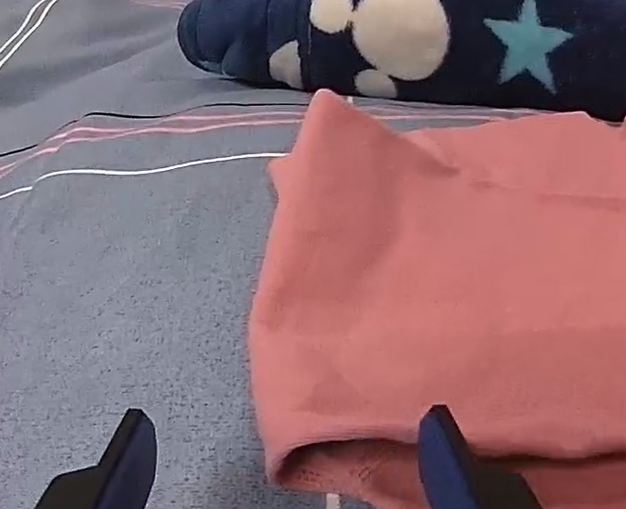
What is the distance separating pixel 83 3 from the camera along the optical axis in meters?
0.509

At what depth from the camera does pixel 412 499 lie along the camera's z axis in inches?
5.32

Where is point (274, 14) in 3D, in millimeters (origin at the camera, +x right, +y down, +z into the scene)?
(-24, -157, 351)

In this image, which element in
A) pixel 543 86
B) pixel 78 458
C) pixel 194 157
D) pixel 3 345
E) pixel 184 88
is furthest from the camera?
pixel 184 88

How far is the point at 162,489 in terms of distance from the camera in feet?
0.478

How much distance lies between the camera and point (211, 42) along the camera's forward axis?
0.373 m

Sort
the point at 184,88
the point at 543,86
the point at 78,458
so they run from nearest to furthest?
the point at 78,458
the point at 543,86
the point at 184,88

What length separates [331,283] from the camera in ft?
0.600

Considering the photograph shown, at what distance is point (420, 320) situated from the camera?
173mm

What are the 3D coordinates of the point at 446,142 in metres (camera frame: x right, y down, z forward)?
(0.062, -0.052, 0.260)

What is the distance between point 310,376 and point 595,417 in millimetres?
82

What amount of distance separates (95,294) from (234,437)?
0.085 meters

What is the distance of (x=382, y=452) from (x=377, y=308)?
0.049 metres

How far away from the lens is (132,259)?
8.63 inches

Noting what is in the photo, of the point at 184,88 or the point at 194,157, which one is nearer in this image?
the point at 194,157

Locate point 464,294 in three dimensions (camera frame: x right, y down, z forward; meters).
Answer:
(0.049, 0.013, 0.181)

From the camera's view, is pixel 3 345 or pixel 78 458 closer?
pixel 78 458

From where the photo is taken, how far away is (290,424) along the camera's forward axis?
5.69 inches

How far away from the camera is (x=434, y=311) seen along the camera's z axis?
17.6cm

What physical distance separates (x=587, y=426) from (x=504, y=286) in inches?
2.29

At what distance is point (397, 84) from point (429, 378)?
0.244 m

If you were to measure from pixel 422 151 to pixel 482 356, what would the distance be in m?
0.102

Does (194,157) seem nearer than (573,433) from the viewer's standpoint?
No
